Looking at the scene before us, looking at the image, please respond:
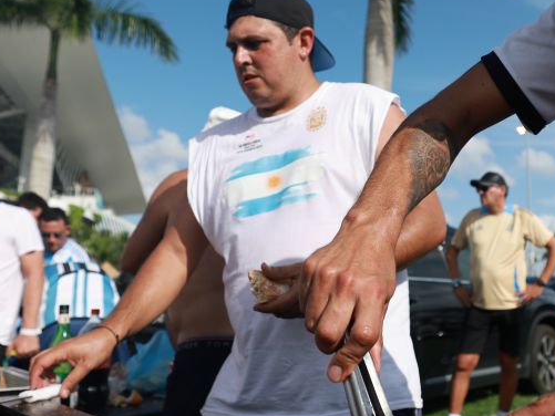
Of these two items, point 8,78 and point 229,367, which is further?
point 8,78

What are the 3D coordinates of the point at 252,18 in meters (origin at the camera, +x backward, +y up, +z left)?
(-3.20, 0.86, 0.11)

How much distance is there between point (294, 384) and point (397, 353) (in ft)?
1.37

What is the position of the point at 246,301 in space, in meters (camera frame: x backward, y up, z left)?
(-2.89, -0.38, 0.12)

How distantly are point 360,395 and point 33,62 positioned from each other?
44295 mm

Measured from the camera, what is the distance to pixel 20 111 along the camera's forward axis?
4380cm

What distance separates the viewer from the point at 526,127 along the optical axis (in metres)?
2.08

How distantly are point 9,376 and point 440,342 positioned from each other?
506 cm

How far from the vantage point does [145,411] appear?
5.28 m

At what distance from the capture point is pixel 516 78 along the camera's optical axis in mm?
1999

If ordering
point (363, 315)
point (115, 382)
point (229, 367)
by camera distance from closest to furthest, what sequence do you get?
point (363, 315), point (229, 367), point (115, 382)

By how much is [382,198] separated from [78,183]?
54095 mm

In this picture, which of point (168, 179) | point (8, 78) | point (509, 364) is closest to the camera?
point (168, 179)

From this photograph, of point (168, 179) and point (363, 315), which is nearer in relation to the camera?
point (363, 315)

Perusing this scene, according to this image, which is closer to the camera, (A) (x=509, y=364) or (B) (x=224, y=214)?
(B) (x=224, y=214)

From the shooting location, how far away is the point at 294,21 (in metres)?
3.25

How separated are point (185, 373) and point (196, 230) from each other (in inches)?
31.6

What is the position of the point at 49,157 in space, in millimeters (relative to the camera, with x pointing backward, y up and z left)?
(-24942, 1730, 7764)

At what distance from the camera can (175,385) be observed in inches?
148

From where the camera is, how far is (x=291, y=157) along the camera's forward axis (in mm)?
2973

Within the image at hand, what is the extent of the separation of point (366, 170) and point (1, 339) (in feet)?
13.7

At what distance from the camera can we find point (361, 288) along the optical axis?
164cm

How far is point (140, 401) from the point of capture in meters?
5.52
